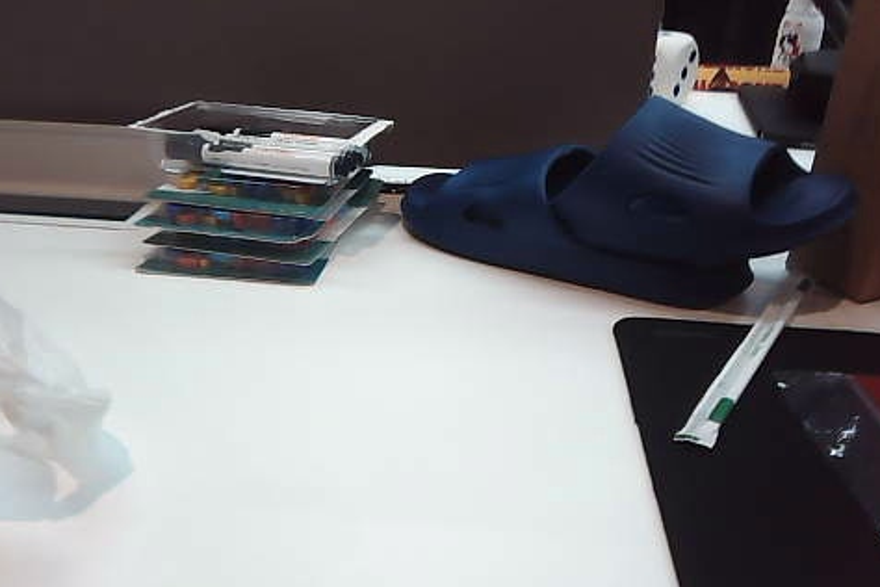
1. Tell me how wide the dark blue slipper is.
9.4cm.
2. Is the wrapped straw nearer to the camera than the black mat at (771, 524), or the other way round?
The black mat.
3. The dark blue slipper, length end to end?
14.1cm.
